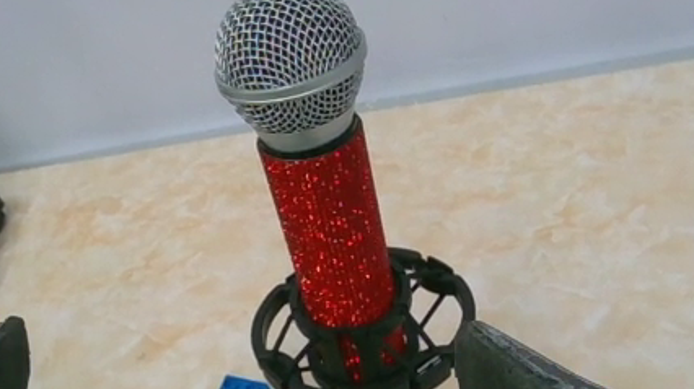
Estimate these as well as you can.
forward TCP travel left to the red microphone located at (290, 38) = 10.9 centimetres
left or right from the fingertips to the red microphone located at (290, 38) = right
